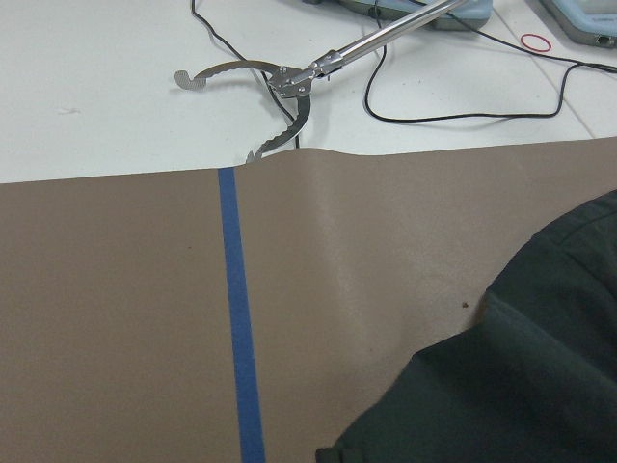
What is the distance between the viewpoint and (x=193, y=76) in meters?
0.514

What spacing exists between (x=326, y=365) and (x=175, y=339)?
0.248ft

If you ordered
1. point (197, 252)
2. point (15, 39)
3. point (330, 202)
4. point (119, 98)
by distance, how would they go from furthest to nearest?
1. point (15, 39)
2. point (119, 98)
3. point (330, 202)
4. point (197, 252)

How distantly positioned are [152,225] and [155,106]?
263 mm

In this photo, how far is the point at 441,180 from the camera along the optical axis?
0.980ft

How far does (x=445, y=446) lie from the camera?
196 mm

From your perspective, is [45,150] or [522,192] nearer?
[522,192]

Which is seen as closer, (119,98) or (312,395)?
(312,395)

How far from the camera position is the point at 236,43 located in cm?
55.8

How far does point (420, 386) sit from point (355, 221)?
0.104 meters

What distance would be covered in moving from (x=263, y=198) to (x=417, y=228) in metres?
0.096

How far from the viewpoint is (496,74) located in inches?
22.12

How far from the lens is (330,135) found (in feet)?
1.551

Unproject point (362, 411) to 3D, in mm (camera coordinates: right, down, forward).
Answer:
(25, 82, 208)

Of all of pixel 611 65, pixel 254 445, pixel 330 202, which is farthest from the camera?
pixel 611 65

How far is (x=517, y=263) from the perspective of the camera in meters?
0.258

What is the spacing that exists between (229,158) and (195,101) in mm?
95

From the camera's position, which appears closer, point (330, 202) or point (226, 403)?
point (226, 403)

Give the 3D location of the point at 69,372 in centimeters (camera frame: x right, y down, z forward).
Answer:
(-11.2, 6.5, 21.0)

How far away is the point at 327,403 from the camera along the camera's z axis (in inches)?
8.22

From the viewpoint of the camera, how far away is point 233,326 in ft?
0.747

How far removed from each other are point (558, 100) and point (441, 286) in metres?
0.415

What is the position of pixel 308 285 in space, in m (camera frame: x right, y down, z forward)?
(-0.001, 0.028, 0.244)
